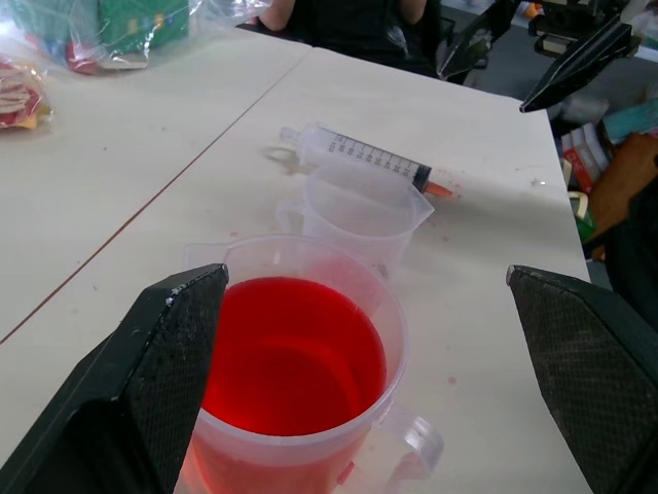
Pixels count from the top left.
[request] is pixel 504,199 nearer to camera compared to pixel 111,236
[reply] Nope
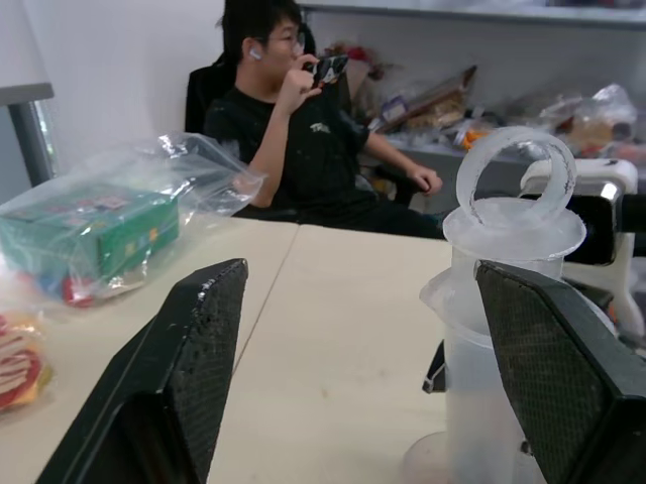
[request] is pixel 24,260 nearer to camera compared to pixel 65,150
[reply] Yep
